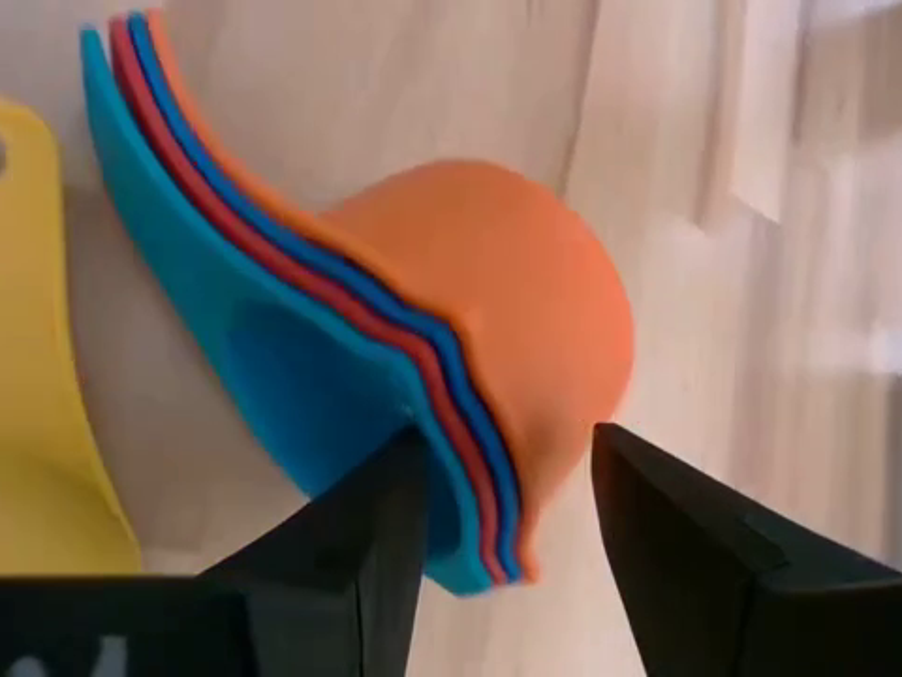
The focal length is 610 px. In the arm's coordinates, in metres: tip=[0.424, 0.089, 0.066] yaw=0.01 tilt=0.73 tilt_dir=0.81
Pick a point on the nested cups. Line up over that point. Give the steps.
Nested cups: pixel (425, 377)
Where the gripper would land: (515, 445)
Error right in the picture ≈ -0.019 m
Error up in the picture ≈ 0.011 m
Picture right, in the arm's axes = (cos(yaw), sin(yaw)) = (cos(0.01), sin(0.01)) = (1.000, 0.010)
Picture up, in the arm's axes = (-sin(yaw), cos(yaw)) = (-0.010, 1.000)
Move = error right * picture right + error up * picture up = -0.019 * (1.000, 0.010) + 0.011 * (-0.010, 1.000) = (-0.019, 0.011) m
New position = tip + move = (0.424, 0.089) + (-0.019, 0.011) = (0.405, 0.100) m
Distance to move = sqrt((-0.019)^2 + 0.011^2) = 0.022 m
Lined up to begin with (within 0.02 m)? 0.022 >= 0.02, so no
